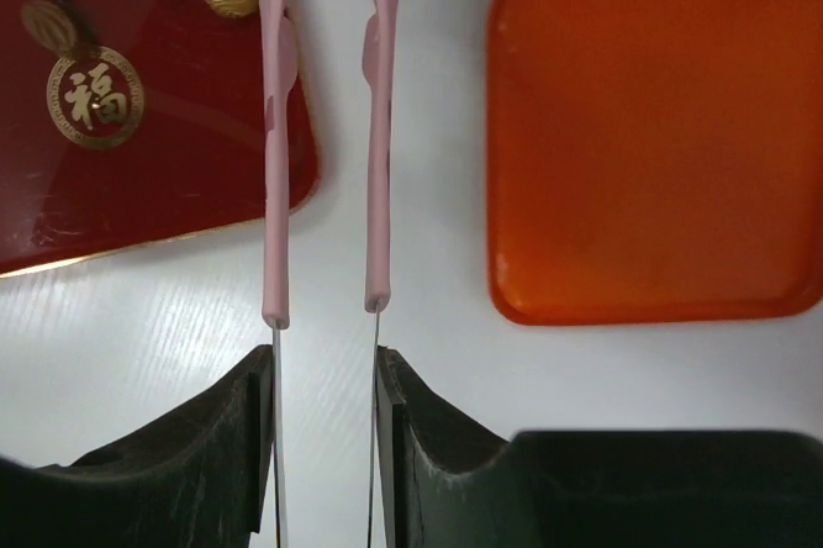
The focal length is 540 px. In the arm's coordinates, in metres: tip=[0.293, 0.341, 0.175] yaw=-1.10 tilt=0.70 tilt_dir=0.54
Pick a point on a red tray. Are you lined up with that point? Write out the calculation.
Red tray: at (20, 203)
Where the gripper would land if it went straight down: (356, 276)
Error right in the image ≈ -0.196 m
Error up in the image ≈ 0.043 m
Image right, in the arm's axes = (cos(yaw), sin(yaw)) = (cos(-1.10), sin(-1.10)) = (0.454, -0.891)
Image up, in the arm's axes = (-sin(yaw), cos(yaw)) = (0.891, 0.454)
Move = error right × image right + error up × image up = -0.196 × (0.454, -0.891) + 0.043 × (0.891, 0.454) = (-0.051, 0.194) m
Goal = tip + move = (0.293, 0.341) + (-0.051, 0.194) = (0.242, 0.535) m
Distance to move = √((-0.051)² + 0.194²) = 0.201 m
Lined up (within 0.02 m)? 0.201 ≥ 0.02, so no
